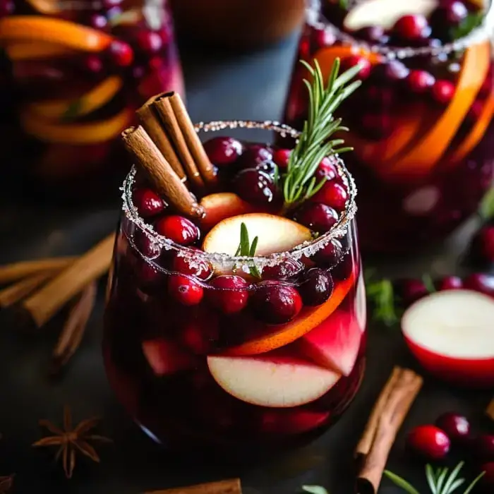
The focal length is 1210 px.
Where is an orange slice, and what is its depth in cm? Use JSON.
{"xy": [450, 114], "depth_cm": 49.7}
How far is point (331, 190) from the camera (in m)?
0.426
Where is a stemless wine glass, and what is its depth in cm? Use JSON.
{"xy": [230, 339], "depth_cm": 39.7}
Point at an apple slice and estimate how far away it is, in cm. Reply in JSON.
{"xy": [272, 380], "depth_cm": 40.6}
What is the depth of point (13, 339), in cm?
50.9
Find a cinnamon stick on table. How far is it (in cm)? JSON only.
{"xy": [385, 427], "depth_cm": 46.8}
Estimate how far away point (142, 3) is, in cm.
54.4
